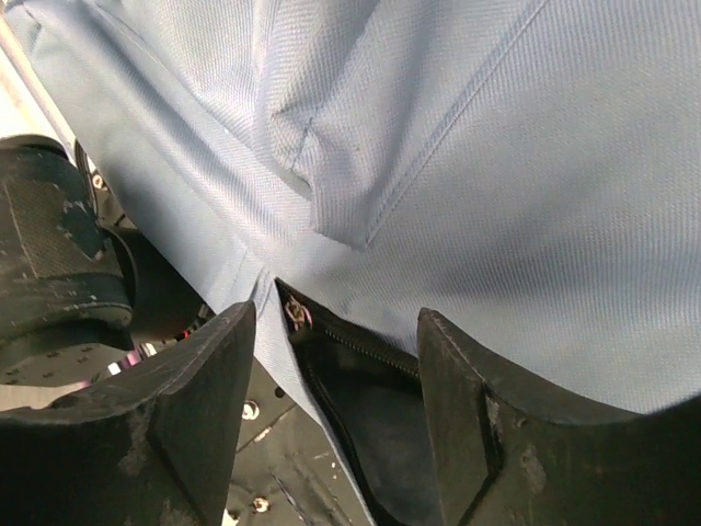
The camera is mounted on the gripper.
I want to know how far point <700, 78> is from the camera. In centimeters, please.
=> 12.4 cm
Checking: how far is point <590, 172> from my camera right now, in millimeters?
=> 138 mm
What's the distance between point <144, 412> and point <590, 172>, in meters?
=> 0.131 m
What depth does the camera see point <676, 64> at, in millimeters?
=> 125 mm
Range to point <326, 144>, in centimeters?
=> 14.4 cm
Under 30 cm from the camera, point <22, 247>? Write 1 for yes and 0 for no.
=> 1
